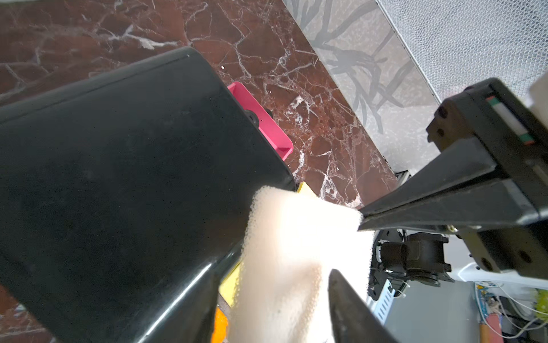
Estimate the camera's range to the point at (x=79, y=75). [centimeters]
29.6
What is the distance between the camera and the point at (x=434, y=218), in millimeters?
106
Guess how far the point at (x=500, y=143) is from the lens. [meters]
0.100
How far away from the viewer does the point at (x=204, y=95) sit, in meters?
0.182
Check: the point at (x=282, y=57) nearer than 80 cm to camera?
Yes.
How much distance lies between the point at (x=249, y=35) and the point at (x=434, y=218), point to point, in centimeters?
53.4
